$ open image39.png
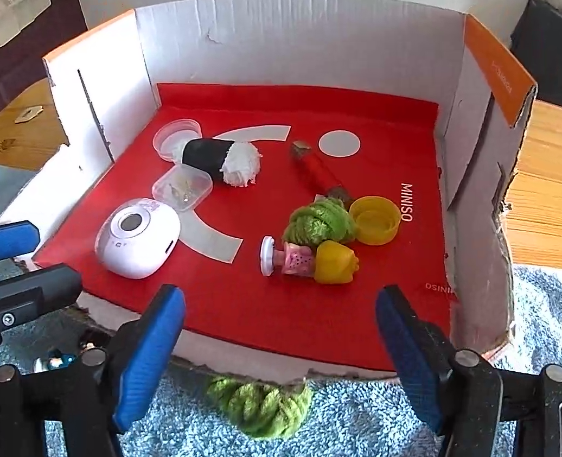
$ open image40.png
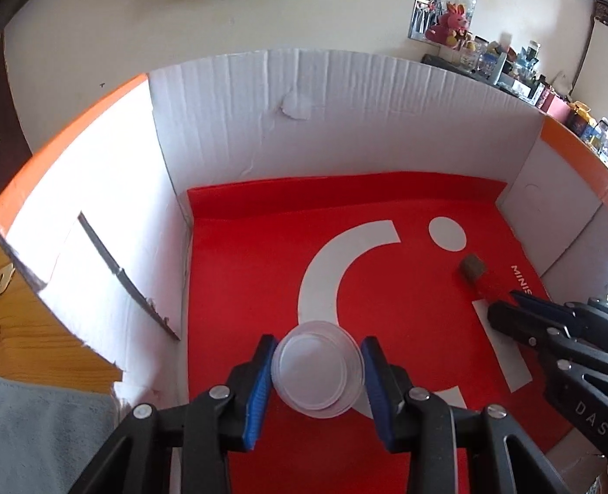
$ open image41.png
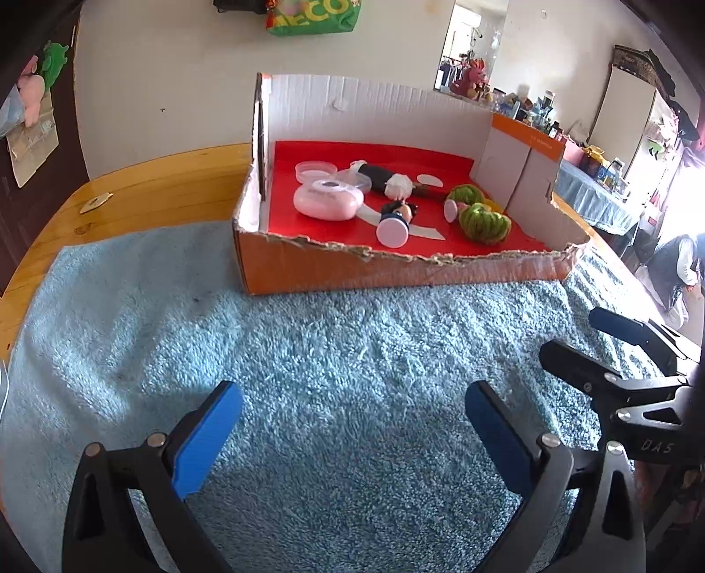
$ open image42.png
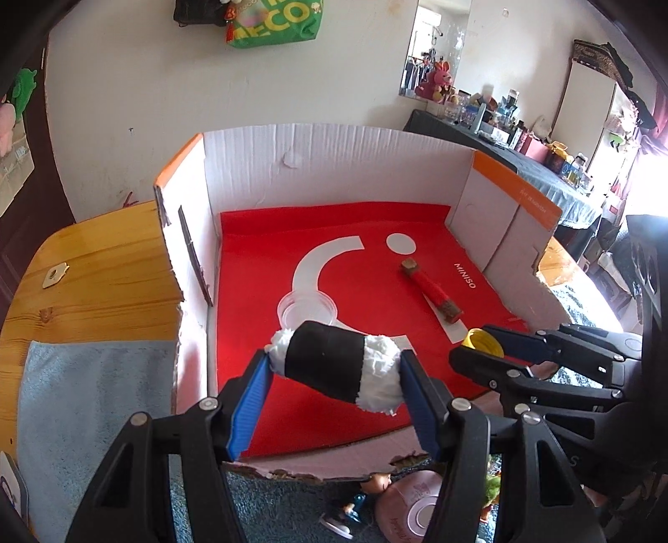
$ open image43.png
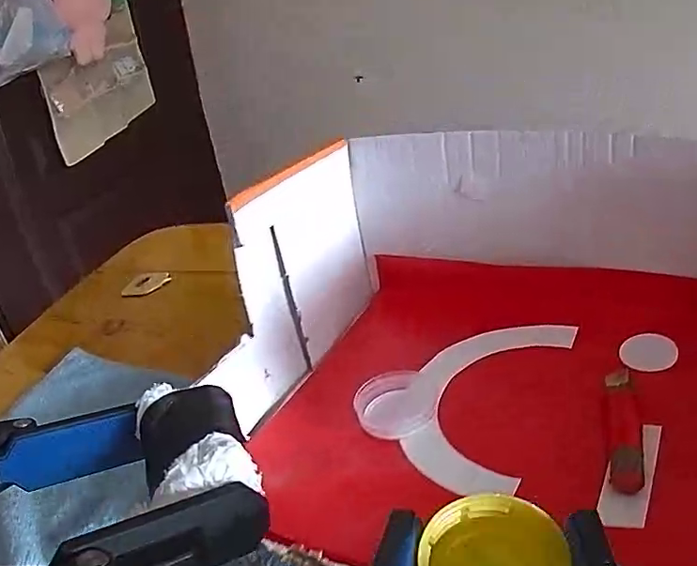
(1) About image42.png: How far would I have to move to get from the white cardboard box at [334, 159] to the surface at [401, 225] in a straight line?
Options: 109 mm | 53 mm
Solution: 109 mm
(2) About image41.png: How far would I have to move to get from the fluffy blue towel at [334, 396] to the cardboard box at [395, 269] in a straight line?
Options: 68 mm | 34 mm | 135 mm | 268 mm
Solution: 68 mm
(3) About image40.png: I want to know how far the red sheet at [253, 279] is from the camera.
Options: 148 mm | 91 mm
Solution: 148 mm
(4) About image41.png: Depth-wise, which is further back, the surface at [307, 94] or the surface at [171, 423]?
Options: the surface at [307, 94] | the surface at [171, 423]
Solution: the surface at [307, 94]
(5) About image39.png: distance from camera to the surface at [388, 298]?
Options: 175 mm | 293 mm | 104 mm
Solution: 104 mm
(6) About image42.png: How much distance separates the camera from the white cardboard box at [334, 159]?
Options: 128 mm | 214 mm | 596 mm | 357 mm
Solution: 214 mm
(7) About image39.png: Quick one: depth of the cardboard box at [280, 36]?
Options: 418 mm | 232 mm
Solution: 232 mm
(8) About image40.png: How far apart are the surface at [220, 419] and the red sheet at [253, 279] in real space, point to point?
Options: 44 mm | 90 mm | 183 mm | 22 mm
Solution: 90 mm
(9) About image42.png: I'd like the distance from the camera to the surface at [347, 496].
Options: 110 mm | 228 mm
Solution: 110 mm
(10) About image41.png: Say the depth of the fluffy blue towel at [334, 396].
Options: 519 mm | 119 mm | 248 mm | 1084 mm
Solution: 119 mm
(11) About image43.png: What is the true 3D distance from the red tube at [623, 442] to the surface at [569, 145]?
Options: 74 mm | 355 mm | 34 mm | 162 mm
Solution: 162 mm
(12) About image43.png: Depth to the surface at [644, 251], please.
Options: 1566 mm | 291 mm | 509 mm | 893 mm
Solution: 291 mm
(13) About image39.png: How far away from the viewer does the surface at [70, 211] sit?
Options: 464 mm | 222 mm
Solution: 222 mm
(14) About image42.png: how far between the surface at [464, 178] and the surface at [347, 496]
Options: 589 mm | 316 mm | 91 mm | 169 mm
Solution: 316 mm
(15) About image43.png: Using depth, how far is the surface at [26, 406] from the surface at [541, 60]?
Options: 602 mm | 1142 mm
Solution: 1142 mm
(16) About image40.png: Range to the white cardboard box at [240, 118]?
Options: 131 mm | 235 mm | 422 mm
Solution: 131 mm
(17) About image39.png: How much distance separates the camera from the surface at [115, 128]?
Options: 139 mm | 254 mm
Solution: 254 mm
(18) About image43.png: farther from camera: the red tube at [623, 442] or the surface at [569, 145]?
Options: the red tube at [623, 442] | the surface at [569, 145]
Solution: the surface at [569, 145]
